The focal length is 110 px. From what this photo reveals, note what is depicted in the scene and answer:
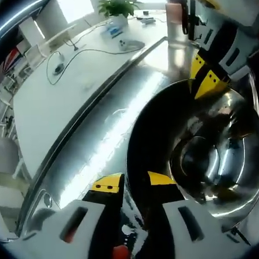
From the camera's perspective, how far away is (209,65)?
4.12 inches

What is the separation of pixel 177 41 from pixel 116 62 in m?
0.254

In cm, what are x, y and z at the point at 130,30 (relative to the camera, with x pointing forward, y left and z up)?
(58.0, -1.0, 69.5)

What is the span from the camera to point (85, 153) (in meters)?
0.217

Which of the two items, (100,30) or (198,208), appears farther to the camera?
(100,30)

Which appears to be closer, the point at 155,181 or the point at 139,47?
the point at 155,181

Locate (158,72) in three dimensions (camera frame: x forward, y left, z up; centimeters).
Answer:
(26.9, -7.7, 15.2)

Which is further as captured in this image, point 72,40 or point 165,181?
point 72,40

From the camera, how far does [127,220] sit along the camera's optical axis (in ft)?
0.496

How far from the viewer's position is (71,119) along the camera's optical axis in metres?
0.250

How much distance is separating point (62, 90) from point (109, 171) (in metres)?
0.407

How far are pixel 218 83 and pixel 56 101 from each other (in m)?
0.497

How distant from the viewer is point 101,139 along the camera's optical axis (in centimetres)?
22.2

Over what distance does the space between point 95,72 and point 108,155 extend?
1.163 feet

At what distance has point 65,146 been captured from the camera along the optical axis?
0.234 m

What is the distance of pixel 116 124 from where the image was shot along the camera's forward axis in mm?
228

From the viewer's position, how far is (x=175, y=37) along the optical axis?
270 mm

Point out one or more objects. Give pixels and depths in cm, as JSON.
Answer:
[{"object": "steel bowl", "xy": [207, 157], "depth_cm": 14.0}]
